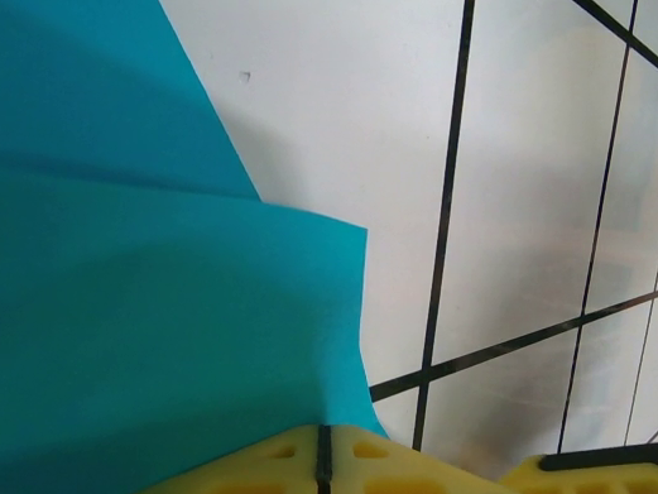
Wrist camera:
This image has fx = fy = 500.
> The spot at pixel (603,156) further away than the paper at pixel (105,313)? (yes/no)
yes
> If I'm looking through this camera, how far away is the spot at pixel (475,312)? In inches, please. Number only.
5.1
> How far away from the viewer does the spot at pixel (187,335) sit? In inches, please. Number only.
2.7
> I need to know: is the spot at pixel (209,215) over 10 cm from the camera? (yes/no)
no
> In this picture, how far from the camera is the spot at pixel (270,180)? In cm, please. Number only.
7.9
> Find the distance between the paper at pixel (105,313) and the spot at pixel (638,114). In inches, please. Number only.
8.2
